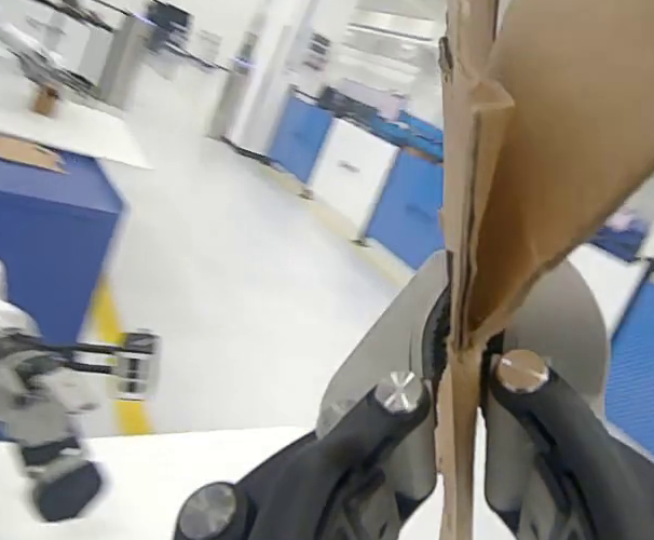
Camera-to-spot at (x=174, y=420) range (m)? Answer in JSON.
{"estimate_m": 2.14}

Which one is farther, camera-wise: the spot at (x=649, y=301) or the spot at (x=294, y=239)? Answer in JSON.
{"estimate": "spot at (x=294, y=239)"}

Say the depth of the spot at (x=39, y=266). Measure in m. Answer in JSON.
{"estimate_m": 1.36}

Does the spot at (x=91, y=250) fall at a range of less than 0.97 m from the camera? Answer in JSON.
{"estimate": false}

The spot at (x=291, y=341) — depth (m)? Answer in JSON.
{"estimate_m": 3.09}

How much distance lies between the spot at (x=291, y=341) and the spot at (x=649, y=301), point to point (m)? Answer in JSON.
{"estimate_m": 2.22}

